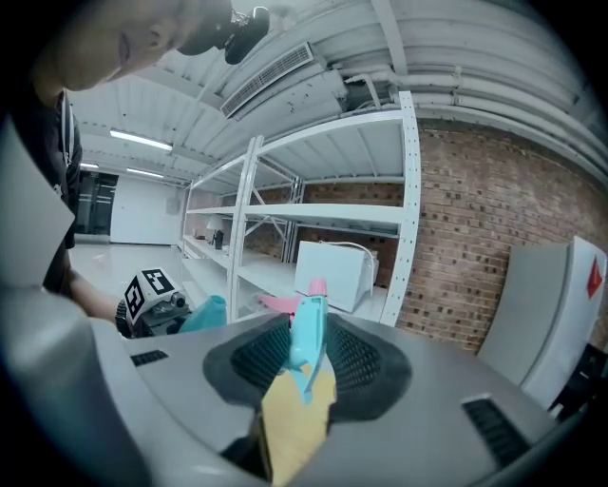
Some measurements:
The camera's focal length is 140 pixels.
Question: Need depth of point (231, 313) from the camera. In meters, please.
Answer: About 1.016m

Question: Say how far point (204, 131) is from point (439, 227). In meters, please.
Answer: About 3.694m

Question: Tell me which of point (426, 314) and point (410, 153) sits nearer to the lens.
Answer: Point (410, 153)

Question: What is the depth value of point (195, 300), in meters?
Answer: About 1.707m

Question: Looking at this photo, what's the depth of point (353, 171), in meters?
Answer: About 1.038m

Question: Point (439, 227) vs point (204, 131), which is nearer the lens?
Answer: Point (439, 227)

